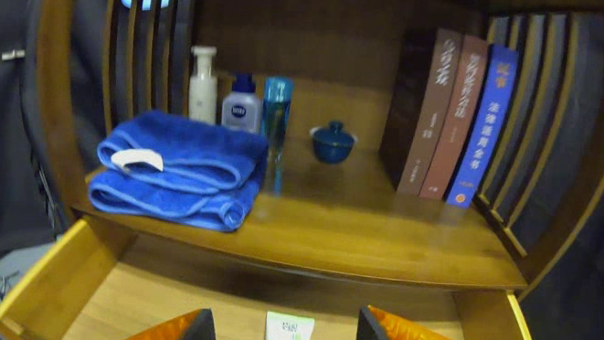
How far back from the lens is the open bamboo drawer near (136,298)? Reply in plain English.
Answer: Measured from the camera, the open bamboo drawer near (136,298) is 11.8 in away.
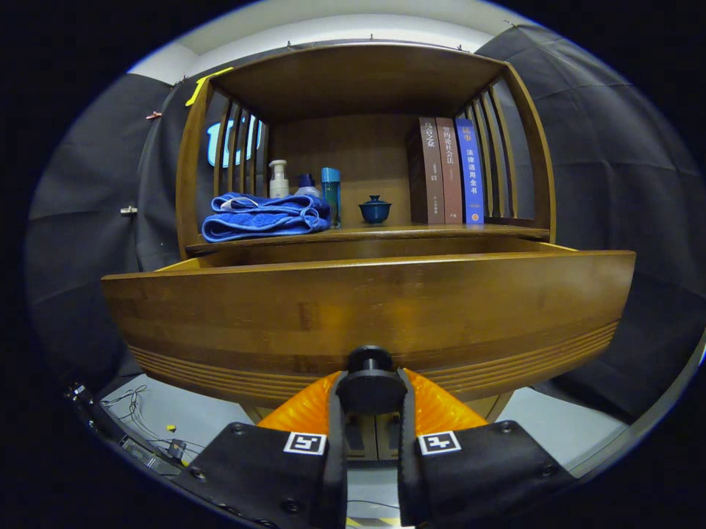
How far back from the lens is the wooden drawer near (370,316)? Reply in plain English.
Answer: Measured from the camera, the wooden drawer near (370,316) is 5.3 in away.
